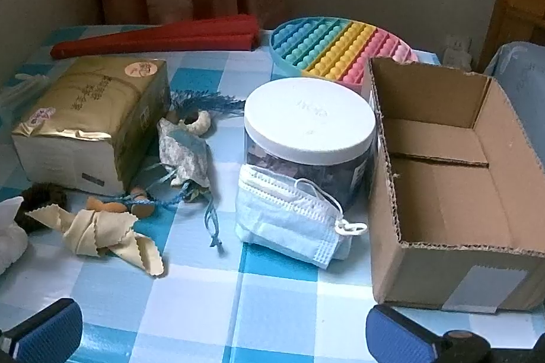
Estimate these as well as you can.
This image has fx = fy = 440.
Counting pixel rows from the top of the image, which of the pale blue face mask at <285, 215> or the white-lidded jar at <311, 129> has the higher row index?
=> The pale blue face mask
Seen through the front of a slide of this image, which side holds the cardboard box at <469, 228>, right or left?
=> Right
